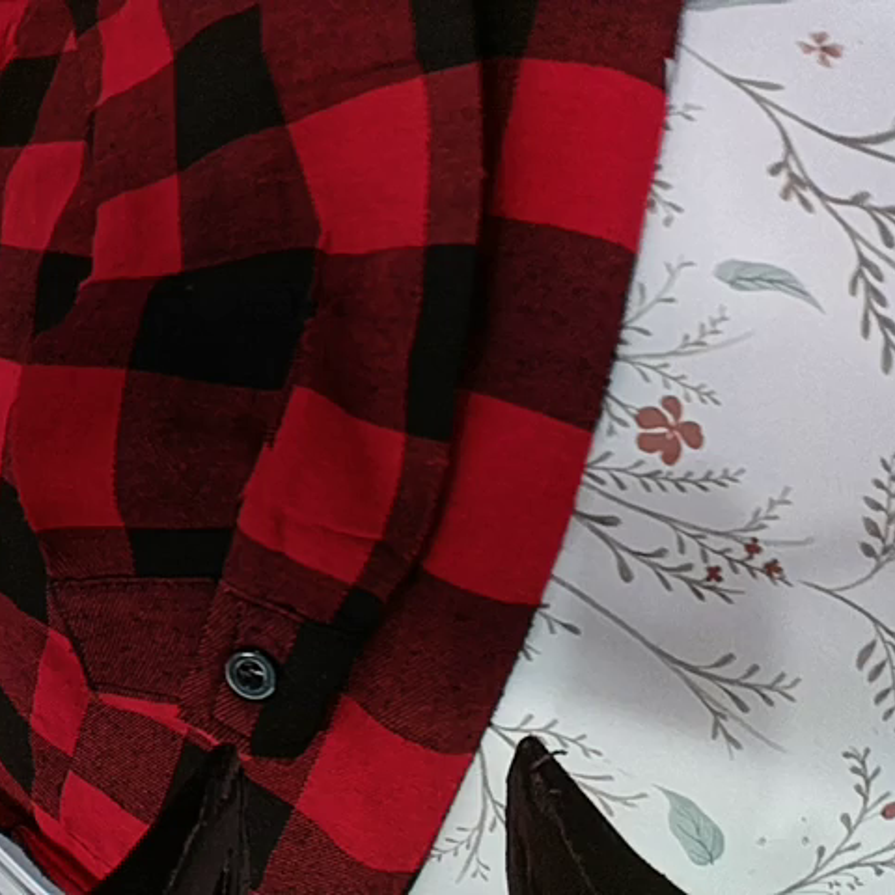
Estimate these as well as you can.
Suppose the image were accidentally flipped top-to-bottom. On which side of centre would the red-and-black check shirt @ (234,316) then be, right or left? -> left
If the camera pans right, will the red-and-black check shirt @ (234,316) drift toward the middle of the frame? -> no
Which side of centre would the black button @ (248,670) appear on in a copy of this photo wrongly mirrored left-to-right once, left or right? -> right
